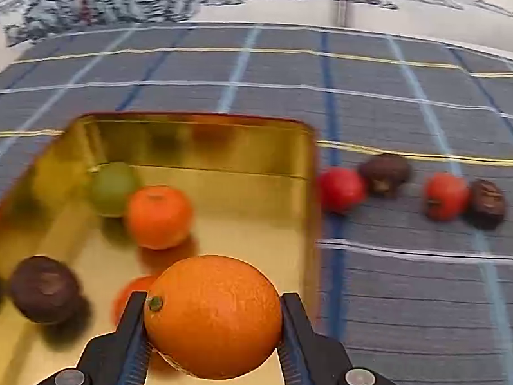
Someone directly behind the camera, looking where it looks, wants to face the dark brown fruit at (x=44, y=289). Should they turn right or left?
A) left
B) right
A) left
If the rule is 'grab the green fruit at (x=112, y=185) unless it is closer to the camera than the orange at (x=212, y=312)', should the green fruit at (x=112, y=185) be grabbed?
A) no
B) yes
B) yes
After rotating the frame by 180°, which direction from the orange at (x=212, y=312), right or left, would you look to find the dark brown fruit at (x=44, y=289)?
A) right
B) left
A) right
With y measured upward from the image's bottom edge, is the y of the green fruit at (x=112, y=185) greater than the y of the orange at (x=212, y=312)?
A) no
B) yes
B) yes
If a crop box centered on the orange at (x=212, y=312) were slid until it was centered on the green fruit at (x=112, y=185), would it slide left or right?
A) right
B) left
B) left
Considering only the dark brown fruit at (x=44, y=289) and the orange at (x=212, y=312), is the orange at (x=212, y=312) in the foreground or the background?
A) the background
B) the foreground
B) the foreground
